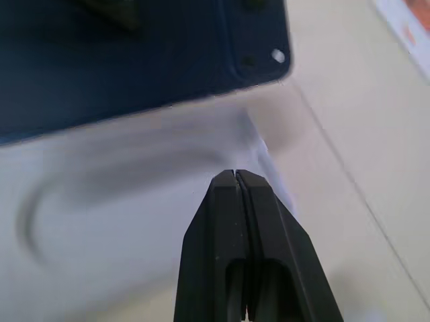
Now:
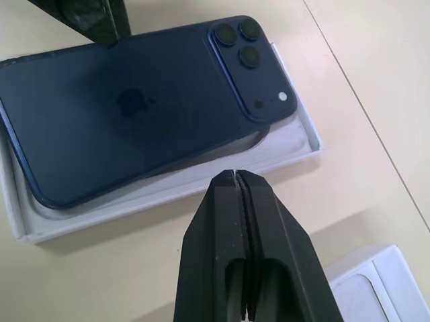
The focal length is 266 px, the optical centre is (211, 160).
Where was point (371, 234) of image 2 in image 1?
[362, 294]
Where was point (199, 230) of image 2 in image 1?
on the gripper
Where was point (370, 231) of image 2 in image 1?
[360, 290]
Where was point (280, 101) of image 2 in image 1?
moved
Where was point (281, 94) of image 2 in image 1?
moved
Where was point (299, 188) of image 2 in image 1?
hidden
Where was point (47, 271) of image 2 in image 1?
out of view
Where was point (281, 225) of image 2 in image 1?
on the gripper
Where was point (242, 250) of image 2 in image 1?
on the gripper
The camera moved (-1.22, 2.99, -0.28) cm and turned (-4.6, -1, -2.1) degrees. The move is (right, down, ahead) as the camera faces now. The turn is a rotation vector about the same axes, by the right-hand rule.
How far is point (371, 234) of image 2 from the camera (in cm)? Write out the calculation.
Same point in image 1: (362, 294)
Lens distortion: small
Corrected for the turn = (362, 294) rotated by (4.6, 1, 2.1) degrees = (358, 275)
Disparity in y = 275 - 234 = 41 px
Pixels from centre = 275 - 160 = 115 px
Depth = (focal length · move down - pixels from centre · move ahead) / disparity = (266 · 2.99 - 115 · (-0.28)) / 41 = (795.34 - (-32.2)) / 41 = 827.54 / 41 = 20.2 cm
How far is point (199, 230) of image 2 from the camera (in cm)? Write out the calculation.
Same point in image 1: it moves with the camera, so can't triangulate
Estimated depth ≈ 6.8 cm
